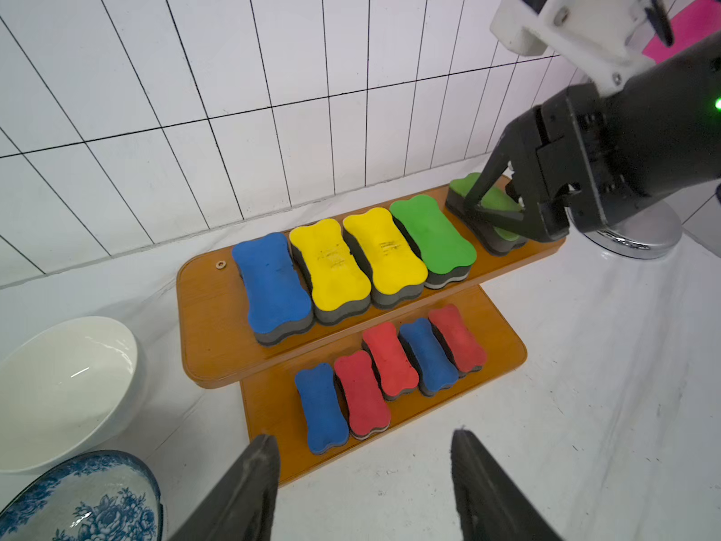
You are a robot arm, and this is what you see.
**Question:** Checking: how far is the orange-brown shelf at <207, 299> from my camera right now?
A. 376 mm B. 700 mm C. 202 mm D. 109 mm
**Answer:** C

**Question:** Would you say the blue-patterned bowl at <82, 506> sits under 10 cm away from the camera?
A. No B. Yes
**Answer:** A

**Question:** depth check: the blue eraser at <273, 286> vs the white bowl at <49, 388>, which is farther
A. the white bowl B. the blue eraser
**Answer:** A

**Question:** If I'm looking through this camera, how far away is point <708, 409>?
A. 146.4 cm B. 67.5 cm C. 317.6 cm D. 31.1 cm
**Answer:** D

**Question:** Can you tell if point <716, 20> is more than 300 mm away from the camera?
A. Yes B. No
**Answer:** A

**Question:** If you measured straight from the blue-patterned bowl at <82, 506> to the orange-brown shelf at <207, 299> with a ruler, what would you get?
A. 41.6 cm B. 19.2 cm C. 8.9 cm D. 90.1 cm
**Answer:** B

